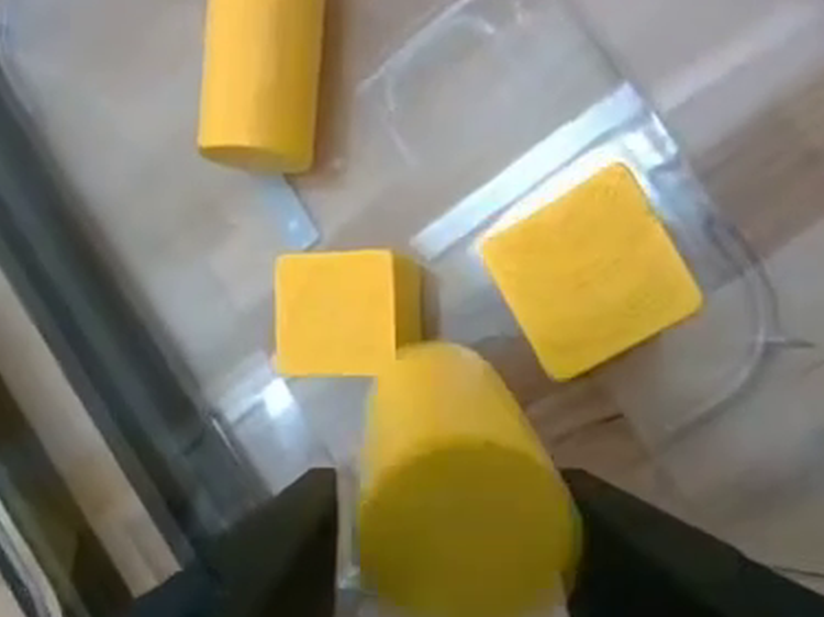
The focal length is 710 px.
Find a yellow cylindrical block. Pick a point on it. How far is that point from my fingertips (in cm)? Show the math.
Where the fingertips would meet: at (450, 499), depth ≈ 11.0 cm
Yellow cylindrical block: at (242, 64), depth ≈ 18.0 cm
Ahead = object depth - fingertip depth = 18.0 - 11.0 = 7.0 cm
Right of the fingertips ≈ -4.6 cm
Down from the fingertips ≈ -9.8 cm
Straight-line distance = √(ahead² + right² + down²) = √(7.0² + (-4.6)² + (-9.8)²) = 12.9 cm
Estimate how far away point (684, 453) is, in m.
0.182
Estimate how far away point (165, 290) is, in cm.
21.5
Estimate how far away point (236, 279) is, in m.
0.209
